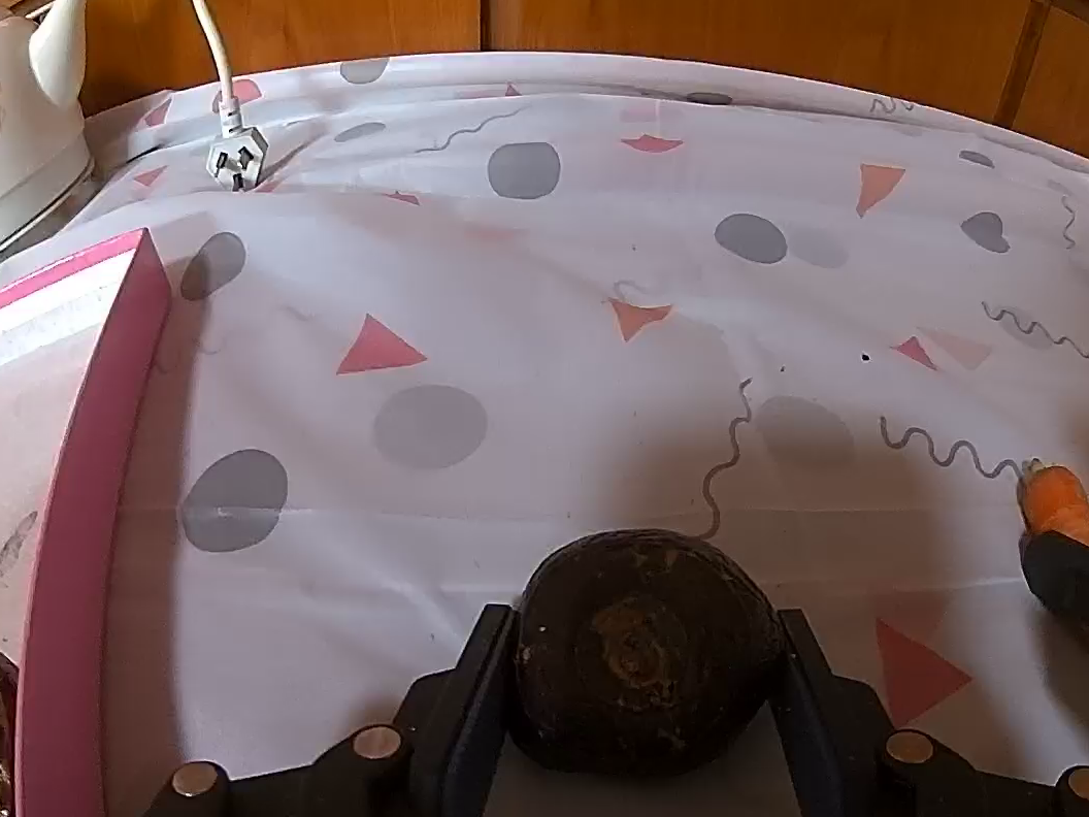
In this picture, the carrot @ (1055,501) is positioned, with respect to the dark round fruit @ (648,650), to the right.
the on-screen vertical direction for getting the dark round fruit @ (648,650) to the carrot @ (1055,501) is up
Relative to the dark round fruit @ (648,650), the carrot @ (1055,501) in camera depth is farther.
